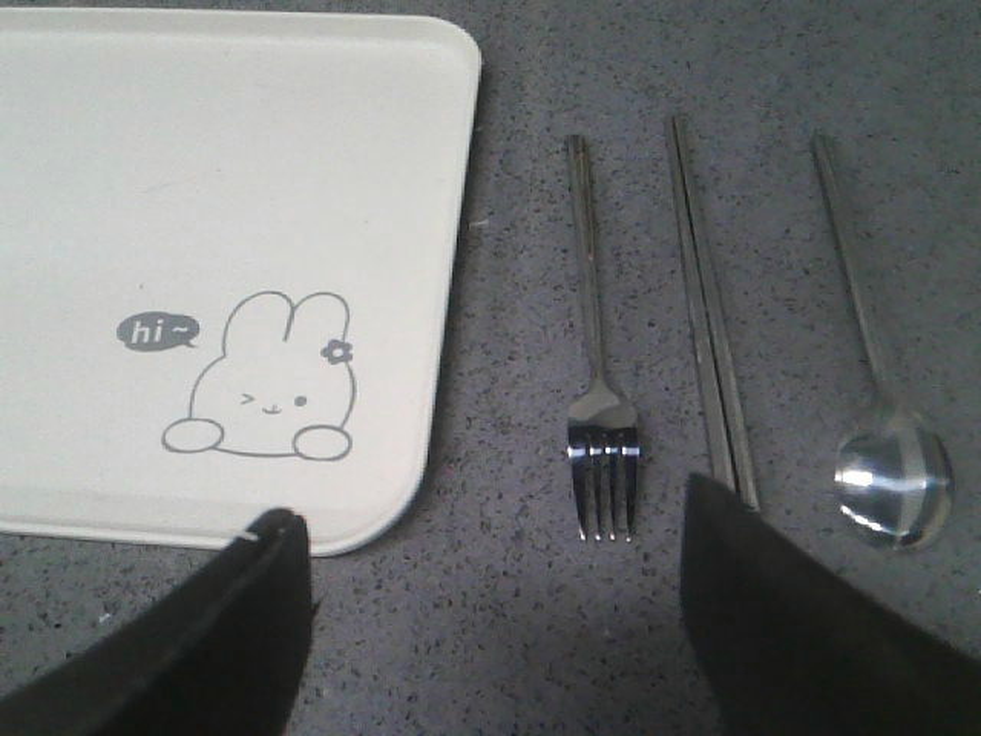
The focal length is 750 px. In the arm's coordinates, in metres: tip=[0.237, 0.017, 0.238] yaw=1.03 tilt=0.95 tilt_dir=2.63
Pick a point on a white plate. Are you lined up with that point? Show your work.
White plate: pixel (233, 184)
Going straight down, the gripper lands at: (525, 703)
Error right in the picture ~ -0.120 m
Error up in the picture ~ 0.209 m
Picture right, in the arm's axes = (cos(yaw), sin(yaw)) = (cos(1.03), sin(1.03)) = (0.515, 0.857)
Picture up, in the arm's axes = (-sin(yaw), cos(yaw)) = (-0.857, 0.515)
Move = error right * picture right + error up * picture up = -0.120 * (0.515, 0.857) + 0.209 * (-0.857, 0.515) = (-0.241, 0.005) m
Target = tip + move = (0.237, 0.017) + (-0.241, 0.005) = (-0.004, 0.022) m
Distance to move = sqrt((-0.241)**2 + 0.005**2) = 0.241 m
Lined up (within 0.02 m)? 0.241 >= 0.02, so no
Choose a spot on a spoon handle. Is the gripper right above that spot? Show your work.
Spoon handle: pixel (839, 213)
Going straight down, the gripper lands at: (525, 703)
Error right in the picture ~ 0.136 m
Error up in the picture ~ 0.180 m
Picture right, in the arm's axes = (cos(yaw), sin(yaw)) = (cos(1.03), sin(1.03)) = (0.515, 0.857)
Picture up, in the arm's axes = (-sin(yaw), cos(yaw)) = (-0.857, 0.515)
Move = error right * picture right + error up * picture up = 0.136 * (0.515, 0.857) + 0.180 * (-0.857, 0.515) = (-0.084, 0.209) m
Target = tip + move = (0.237, 0.017) + (-0.084, 0.209) = (0.153, 0.226) m
Distance to move = sqrt((-0.084)**2 + 0.209**2) = 0.225 m
Lined up (within 0.02 m)? 0.225 >= 0.02, so no
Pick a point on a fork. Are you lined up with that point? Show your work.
Fork: pixel (604, 448)
Going straight down, the gripper lands at: (525, 703)
Error right in the picture ~ 0.031 m
Error up in the picture ~ 0.079 m
Picture right, in the arm's axes = (cos(yaw), sin(yaw)) = (cos(1.03), sin(1.03)) = (0.515, 0.857)
Picture up, in the arm's axes = (-sin(yaw), cos(yaw)) = (-0.857, 0.515)
Move = error right * picture right + error up * picture up = 0.031 * (0.515, 0.857) + 0.079 * (-0.857, 0.515) = (-0.052, 0.067) m
Target = tip + move = (0.237, 0.017) + (-0.052, 0.067) = (0.185, 0.084) m
Distance to move = sqrt((-0.052)**2 + 0.067**2) = 0.085 m
Lined up (within 0.02 m)? 0.085 >= 0.02, so no
